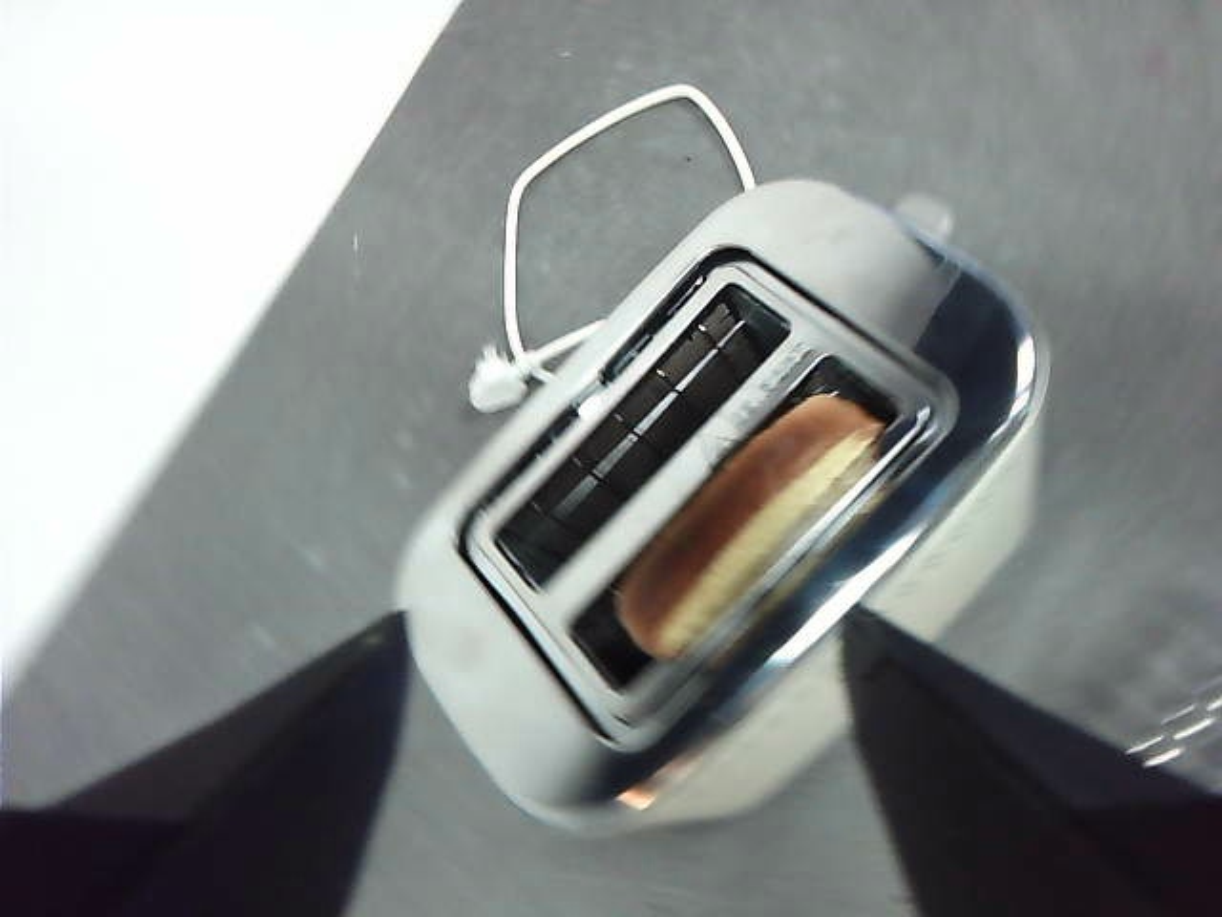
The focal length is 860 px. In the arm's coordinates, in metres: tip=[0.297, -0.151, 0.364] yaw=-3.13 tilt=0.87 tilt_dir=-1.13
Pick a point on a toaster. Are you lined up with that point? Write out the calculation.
Toaster: at (804, 291)
Spot straight below the gripper: (958, 783)
Error right in the image ~ -0.005 m
Error up in the image ~ 0.163 m
Image right, in the arm's axes = (cos(yaw), sin(yaw)) = (cos(-3.13), sin(-3.13)) = (-1.000, -0.012)
Image up, in the arm's axes = (-sin(yaw), cos(yaw)) = (0.012, -1.000)
Move = error right * image right + error up * image up = -0.005 * (-1.000, -0.012) + 0.163 * (0.012, -1.000) = (0.007, -0.163) m
Goal = tip + move = (0.297, -0.151) + (0.007, -0.163) = (0.304, -0.314) m
Distance to move = sqrt(0.007**2 + (-0.163)**2) = 0.163 m
Lined up (within 0.02 m)? 0.163 >= 0.02, so no
